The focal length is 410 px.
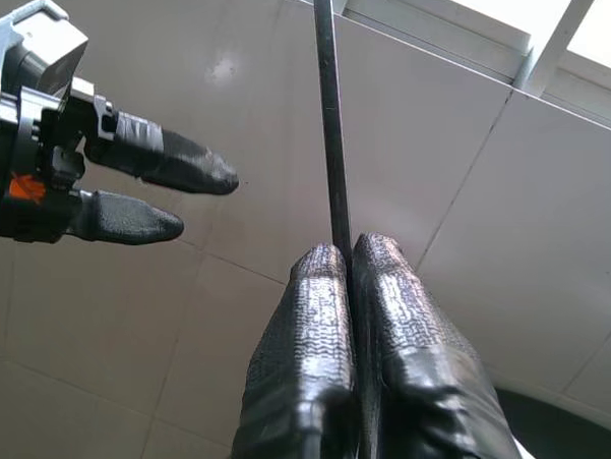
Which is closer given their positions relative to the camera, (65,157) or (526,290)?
(65,157)

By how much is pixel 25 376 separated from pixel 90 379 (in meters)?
0.087

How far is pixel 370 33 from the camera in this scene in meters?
0.348

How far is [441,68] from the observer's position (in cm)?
35.0

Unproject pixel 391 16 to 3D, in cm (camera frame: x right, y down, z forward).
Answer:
(8.6, -21.2, 40.7)

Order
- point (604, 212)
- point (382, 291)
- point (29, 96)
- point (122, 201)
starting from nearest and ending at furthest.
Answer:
point (382, 291) → point (29, 96) → point (122, 201) → point (604, 212)

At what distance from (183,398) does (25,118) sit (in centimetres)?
42.8

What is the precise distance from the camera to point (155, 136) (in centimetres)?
19.4

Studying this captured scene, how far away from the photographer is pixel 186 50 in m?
0.365

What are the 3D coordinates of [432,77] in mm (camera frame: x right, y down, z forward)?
(110, -131, 353)

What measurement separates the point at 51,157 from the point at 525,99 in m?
0.354

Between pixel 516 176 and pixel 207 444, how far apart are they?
1.573 ft

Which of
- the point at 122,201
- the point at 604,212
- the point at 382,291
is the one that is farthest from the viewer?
the point at 604,212

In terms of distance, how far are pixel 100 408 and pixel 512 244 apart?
52.7cm

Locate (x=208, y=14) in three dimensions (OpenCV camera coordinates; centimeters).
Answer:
(-8.3, -18.5, 35.3)

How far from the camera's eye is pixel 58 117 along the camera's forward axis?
168 millimetres

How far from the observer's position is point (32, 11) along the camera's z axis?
186 mm

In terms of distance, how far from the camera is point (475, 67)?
0.421 metres

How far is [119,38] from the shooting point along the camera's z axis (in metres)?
0.366

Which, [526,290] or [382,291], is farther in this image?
[526,290]

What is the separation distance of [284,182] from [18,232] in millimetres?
240

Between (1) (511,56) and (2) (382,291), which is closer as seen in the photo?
(2) (382,291)

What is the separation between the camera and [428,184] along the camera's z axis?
0.383 m
